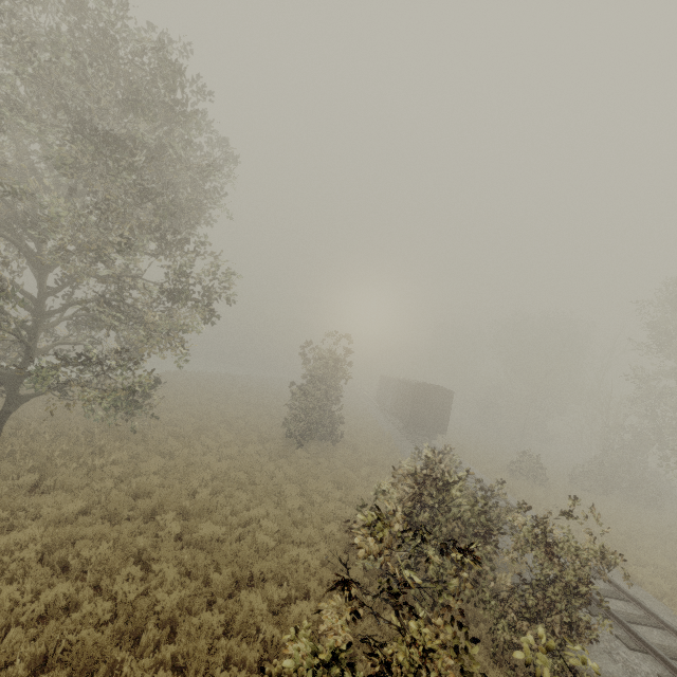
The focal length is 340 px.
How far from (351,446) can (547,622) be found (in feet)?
56.1

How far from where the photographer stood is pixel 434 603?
289 inches

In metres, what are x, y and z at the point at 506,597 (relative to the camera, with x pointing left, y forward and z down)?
(-3.37, 6.81, 5.20)

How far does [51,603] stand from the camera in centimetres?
623

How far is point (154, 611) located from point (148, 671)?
53.1 inches

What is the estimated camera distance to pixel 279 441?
1973 centimetres

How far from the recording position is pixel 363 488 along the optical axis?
610 inches

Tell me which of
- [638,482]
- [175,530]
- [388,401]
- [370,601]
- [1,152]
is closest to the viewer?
[370,601]

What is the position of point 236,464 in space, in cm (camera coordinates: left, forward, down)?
(441, 1461, 546)

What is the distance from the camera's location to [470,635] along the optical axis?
7.86 meters

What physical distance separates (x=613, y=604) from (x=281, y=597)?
374 inches

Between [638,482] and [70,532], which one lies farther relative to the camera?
[638,482]

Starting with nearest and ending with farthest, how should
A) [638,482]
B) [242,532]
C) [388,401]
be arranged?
[242,532] → [638,482] → [388,401]

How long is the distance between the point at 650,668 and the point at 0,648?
1253cm

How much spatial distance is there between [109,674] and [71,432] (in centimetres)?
1133

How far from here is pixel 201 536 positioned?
31.0ft

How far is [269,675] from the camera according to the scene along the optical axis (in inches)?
102

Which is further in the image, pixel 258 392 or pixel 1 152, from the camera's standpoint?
pixel 258 392

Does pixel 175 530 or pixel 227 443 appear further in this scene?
pixel 227 443

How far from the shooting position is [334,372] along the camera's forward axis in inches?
885

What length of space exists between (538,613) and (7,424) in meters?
19.0
